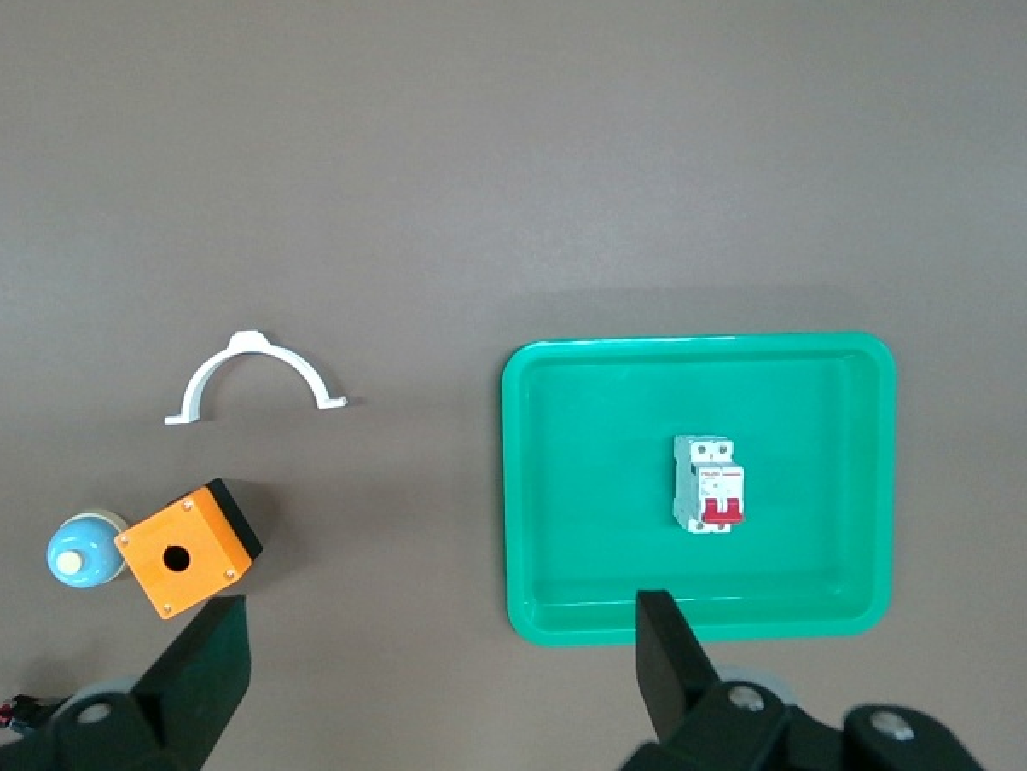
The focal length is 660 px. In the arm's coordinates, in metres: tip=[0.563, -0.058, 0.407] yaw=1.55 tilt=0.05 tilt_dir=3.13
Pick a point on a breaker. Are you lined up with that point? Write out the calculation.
Breaker: pixel (707, 473)
Going straight down, the gripper lands at: (468, 402)
Gap right in the image ≈ 0.188 m
Gap up in the image ≈ -0.051 m
Image right, in the arm's axes = (cos(yaw), sin(yaw)) = (cos(1.55), sin(1.55)) = (0.021, 1.000)
Image up, in the arm's axes = (-sin(yaw), cos(yaw)) = (-1.000, 0.021)
Move = gap right × image right + gap up × image up = 0.188 × (0.021, 1.000) + (-0.051) × (-1.000, 0.021) = (0.055, 0.187) m
Target = tip + move = (0.563, -0.058) + (0.055, 0.187) = (0.618, 0.129) m
Distance to move = √(0.055² + 0.187²) = 0.195 m
Lined up (within 0.02 m)? 0.195 ≥ 0.02, so no
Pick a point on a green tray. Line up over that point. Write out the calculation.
Green tray: pixel (596, 408)
Going straight down, the gripper lands at: (468, 402)
Gap right in the image ≈ 0.111 m
Gap up in the image ≈ -0.007 m
Image right, in the arm's axes = (cos(yaw), sin(yaw)) = (cos(1.55), sin(1.55)) = (0.021, 1.000)
Image up, in the arm's axes = (-sin(yaw), cos(yaw)) = (-1.000, 0.021)
Move = gap right × image right + gap up × image up = 0.111 × (0.021, 1.000) + (-0.007) × (-1.000, 0.021) = (0.009, 0.111) m
Target = tip + move = (0.563, -0.058) + (0.009, 0.111) = (0.572, 0.053) m
Distance to move = √(0.009² + 0.111²) = 0.111 m
Already lined up (within 0.02 m)? 0.111 ≥ 0.02, so no
